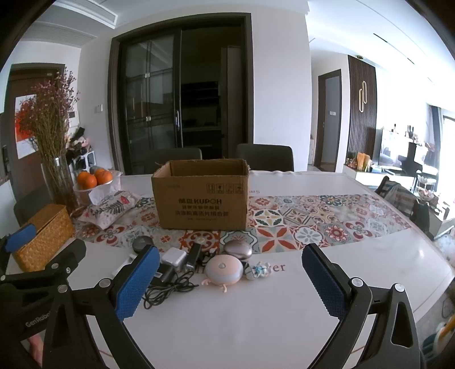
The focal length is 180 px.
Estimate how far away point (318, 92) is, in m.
2.955
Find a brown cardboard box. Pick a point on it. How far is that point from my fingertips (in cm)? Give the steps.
Where the fingertips would meet: at (231, 243), depth ≈ 12.9 cm
Brown cardboard box: at (196, 194), depth ≈ 39.8 cm
Ahead = object depth - fingertip depth = 39.8 - 12.9 = 26.9 cm
Right of the fingertips ≈ -7.8 cm
Down from the fingertips ≈ -4.0 cm
Total distance = sqrt(ahead^2 + right^2 + down^2) = sqrt(26.9^2 + (-7.8)^2 + (-4.0)^2) = 28.3 cm
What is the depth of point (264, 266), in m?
0.328
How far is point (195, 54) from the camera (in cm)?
141.6
